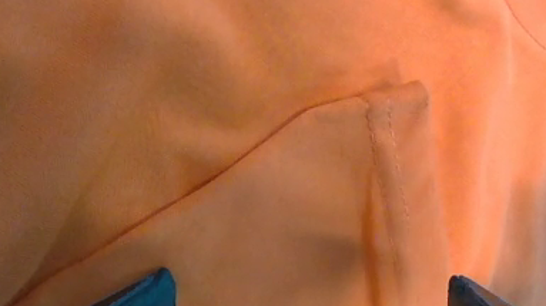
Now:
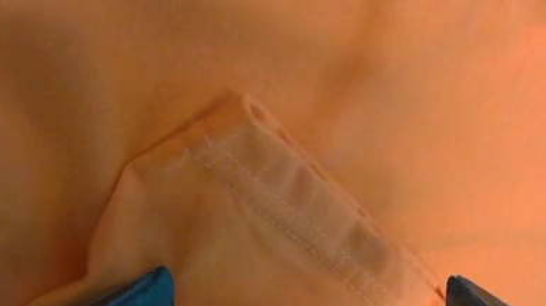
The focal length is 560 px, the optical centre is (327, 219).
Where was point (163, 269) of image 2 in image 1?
on the gripper
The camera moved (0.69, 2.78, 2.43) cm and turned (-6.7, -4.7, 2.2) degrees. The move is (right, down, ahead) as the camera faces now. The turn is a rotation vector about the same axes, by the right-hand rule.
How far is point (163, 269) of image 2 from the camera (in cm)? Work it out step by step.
In image 1: it moves with the camera, so can't triangulate
Estimated depth ≈ 14.4 cm
